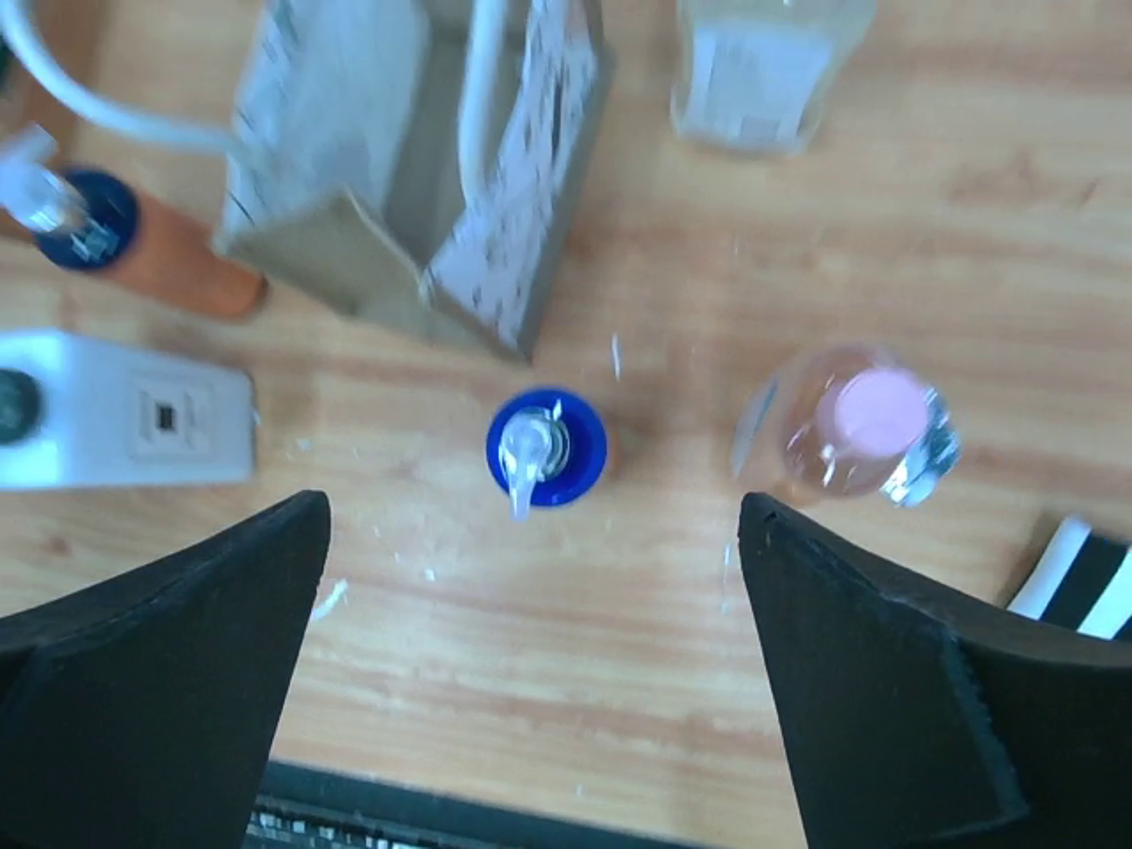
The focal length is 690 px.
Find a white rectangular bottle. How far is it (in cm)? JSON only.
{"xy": [96, 414], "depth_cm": 33.1}
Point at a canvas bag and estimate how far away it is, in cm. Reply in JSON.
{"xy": [356, 213], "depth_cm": 31.2}
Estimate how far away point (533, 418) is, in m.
0.275
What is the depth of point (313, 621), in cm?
46.0
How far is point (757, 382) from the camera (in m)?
0.431
